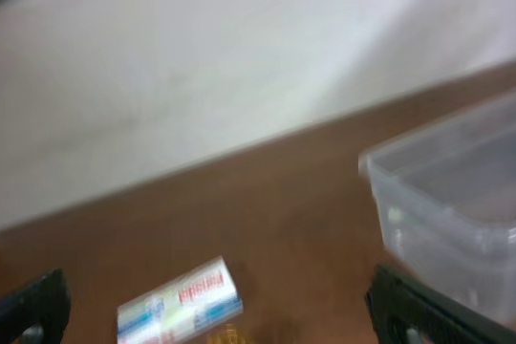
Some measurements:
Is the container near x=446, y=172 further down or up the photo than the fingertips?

up

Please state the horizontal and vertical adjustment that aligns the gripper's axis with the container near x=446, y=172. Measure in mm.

228 mm to the right, then 64 mm down

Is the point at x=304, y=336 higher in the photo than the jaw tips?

no

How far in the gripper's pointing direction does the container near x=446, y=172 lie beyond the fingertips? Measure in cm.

20.9 cm

